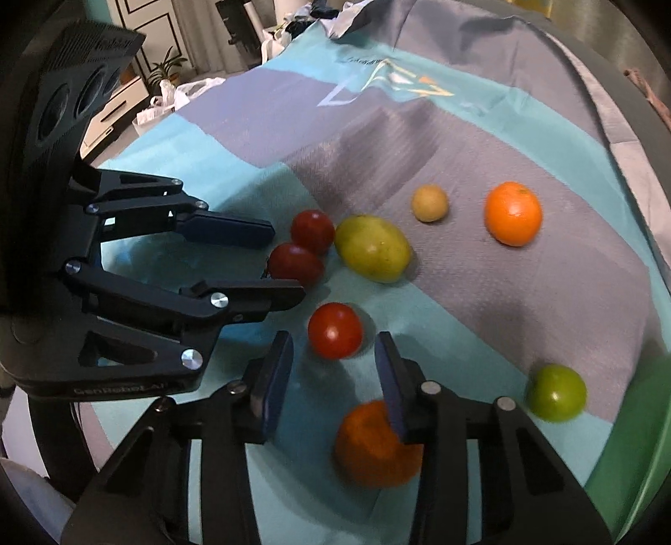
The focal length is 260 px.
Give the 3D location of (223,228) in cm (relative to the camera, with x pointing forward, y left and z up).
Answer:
(13.0, 6.3, 2.5)

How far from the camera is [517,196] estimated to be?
0.13 m

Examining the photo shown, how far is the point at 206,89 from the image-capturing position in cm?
45.4

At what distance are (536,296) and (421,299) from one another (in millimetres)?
88

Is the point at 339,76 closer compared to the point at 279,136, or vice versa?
the point at 279,136

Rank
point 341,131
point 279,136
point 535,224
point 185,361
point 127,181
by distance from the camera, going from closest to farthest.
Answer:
point 185,361
point 127,181
point 535,224
point 341,131
point 279,136

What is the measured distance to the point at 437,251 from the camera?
6.31 inches

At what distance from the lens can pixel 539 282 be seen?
14.1 cm

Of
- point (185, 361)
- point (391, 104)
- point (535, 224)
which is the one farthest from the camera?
point (391, 104)

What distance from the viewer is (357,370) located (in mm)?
129

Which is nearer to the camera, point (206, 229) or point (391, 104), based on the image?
point (206, 229)

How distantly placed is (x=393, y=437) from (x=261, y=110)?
323 millimetres

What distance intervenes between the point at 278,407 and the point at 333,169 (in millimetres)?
148

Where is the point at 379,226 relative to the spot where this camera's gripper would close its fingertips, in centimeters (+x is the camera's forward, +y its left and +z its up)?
(0.4, -2.1, 6.2)

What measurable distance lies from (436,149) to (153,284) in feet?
0.78

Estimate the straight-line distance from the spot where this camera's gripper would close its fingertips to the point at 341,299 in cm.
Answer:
2.9

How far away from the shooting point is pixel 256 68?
33.2 centimetres

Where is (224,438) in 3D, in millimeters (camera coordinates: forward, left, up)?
(53, 30, -44)

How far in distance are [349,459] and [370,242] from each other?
0.10 metres

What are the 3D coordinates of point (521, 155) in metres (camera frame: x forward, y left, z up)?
(0.166, -0.163, 0.105)

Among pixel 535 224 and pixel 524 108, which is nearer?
pixel 535 224

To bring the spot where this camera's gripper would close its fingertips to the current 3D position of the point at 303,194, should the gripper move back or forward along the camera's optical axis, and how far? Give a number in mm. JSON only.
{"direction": "forward", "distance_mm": 34}

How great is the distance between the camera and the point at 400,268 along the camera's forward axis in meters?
0.13

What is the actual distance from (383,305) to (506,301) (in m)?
0.08

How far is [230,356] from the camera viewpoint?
4.83 inches

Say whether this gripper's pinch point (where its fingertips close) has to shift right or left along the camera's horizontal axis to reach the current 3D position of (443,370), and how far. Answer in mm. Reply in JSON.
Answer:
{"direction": "right", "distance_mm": 57}

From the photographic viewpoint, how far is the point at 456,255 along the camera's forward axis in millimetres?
158
